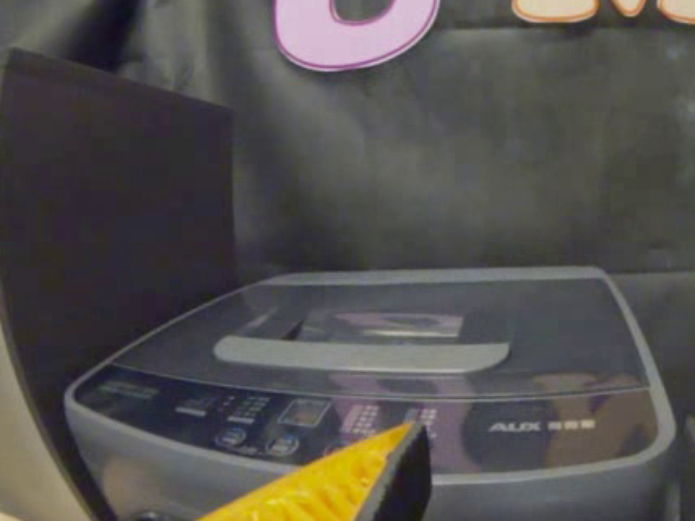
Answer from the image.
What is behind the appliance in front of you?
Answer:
A dark backdrop
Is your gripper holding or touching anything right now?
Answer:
Nothing that can be seen
I want to know how far pixel (x=280, y=450) is from the camera.
Answer:
The camera is 239 mm from pixel (x=280, y=450).
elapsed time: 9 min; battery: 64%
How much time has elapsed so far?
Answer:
9 minutes have elapsed.
Which of pixel (x=328, y=138) and the grey top-loading washing machine near (x=429, y=398) is at the front, depth-wise?
Answer:
It's the grey top-loading washing machine near (x=429, y=398).
Guess how far pixel (x=413, y=172) is from the lens.
Answer:
I'd estimate 708 mm.
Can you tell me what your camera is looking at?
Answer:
A grey top-loading washing machine stands in front of a dark backdrop with parts of colourful letters on it, and a yellow and black piece pokes in at the bottom.
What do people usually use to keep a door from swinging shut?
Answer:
A doorstop
